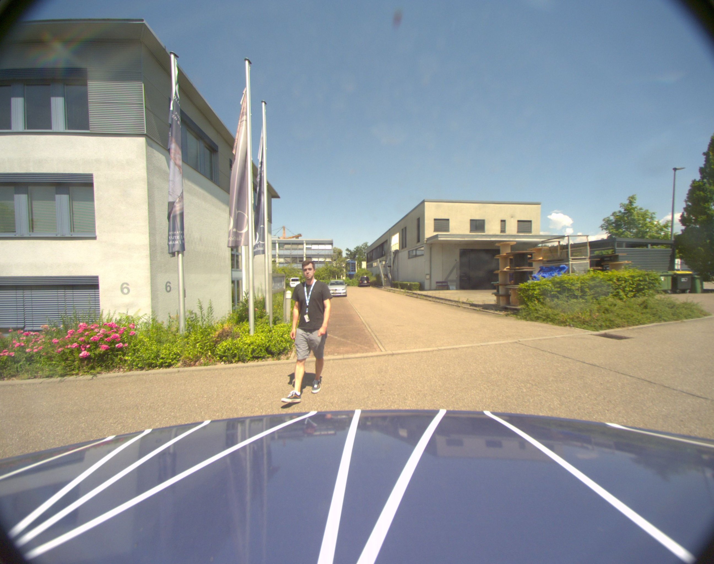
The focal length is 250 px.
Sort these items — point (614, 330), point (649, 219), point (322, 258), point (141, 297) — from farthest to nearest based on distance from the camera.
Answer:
point (322, 258) > point (649, 219) > point (141, 297) > point (614, 330)

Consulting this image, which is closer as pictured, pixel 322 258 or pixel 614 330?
pixel 614 330

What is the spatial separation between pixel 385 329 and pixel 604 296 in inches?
301

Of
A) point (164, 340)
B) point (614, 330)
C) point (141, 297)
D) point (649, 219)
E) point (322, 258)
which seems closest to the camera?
point (164, 340)

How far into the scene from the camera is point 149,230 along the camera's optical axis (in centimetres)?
809

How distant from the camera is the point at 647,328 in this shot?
6856mm

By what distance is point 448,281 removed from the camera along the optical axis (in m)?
25.6

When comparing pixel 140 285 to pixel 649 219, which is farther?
pixel 649 219

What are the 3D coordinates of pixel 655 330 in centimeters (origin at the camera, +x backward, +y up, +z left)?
(-677, -122, -801)

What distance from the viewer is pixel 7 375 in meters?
4.38

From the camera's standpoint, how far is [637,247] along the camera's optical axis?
686 inches

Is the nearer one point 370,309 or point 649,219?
point 370,309

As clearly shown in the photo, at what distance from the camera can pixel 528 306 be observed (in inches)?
335

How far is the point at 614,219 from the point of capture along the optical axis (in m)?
23.2

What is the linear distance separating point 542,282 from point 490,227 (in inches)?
697

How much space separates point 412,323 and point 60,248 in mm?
11605

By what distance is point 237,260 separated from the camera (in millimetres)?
14979

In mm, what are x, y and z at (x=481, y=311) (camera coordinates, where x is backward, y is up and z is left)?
(-11383, -1218, -5574)

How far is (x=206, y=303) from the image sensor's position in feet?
37.4

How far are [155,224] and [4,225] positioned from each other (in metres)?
4.82

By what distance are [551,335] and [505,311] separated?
3.17 m

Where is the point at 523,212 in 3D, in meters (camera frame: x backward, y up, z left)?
(-25.91, 7.46, -17.06)

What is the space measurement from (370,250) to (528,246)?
40.4 metres
